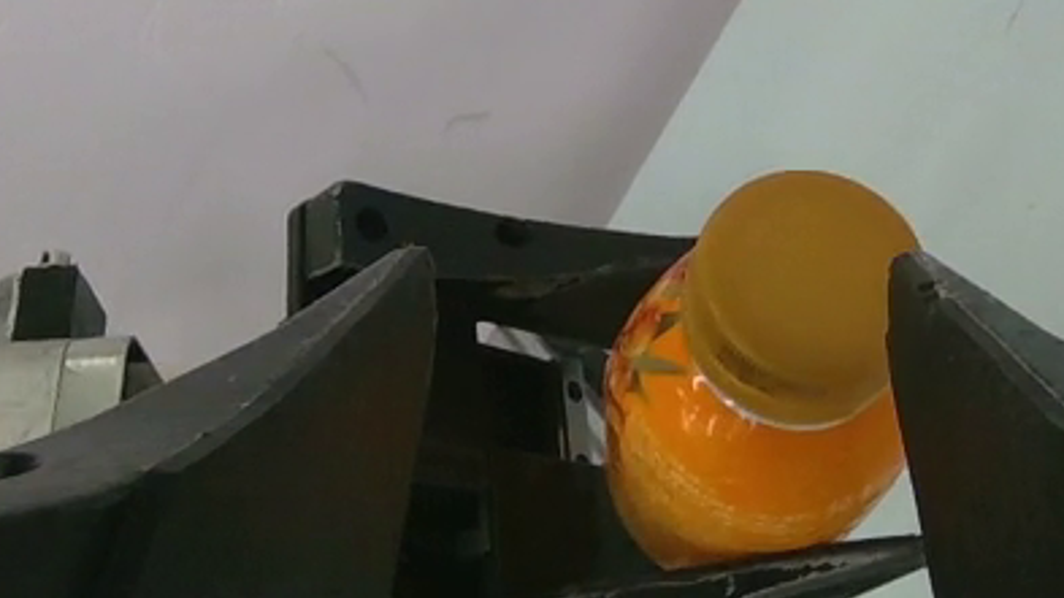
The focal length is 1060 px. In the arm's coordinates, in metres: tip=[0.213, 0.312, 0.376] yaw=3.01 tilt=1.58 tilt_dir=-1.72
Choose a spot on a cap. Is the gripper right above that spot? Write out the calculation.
Cap: at (800, 290)
Where the gripper would land: (839, 370)
Error right in the image ≈ -0.001 m
Error up in the image ≈ 0.013 m
Image right, in the arm's axes = (cos(yaw), sin(yaw)) = (cos(3.01), sin(3.01)) = (-0.991, 0.131)
Image up, in the arm's axes = (-sin(yaw), cos(yaw)) = (-0.131, -0.991)
Move = error right · image right + error up · image up = -0.001 · (-0.991, 0.131) + 0.013 · (-0.131, -0.991) = (-0.001, -0.013) m
New position = tip + move = (0.213, 0.312) + (-0.001, -0.013) = (0.212, 0.299) m
Distance to move = √((-0.001)² + (-0.013)²) = 0.013 m
Lined up (within 0.02 m)? 0.013 < 0.02, so yes
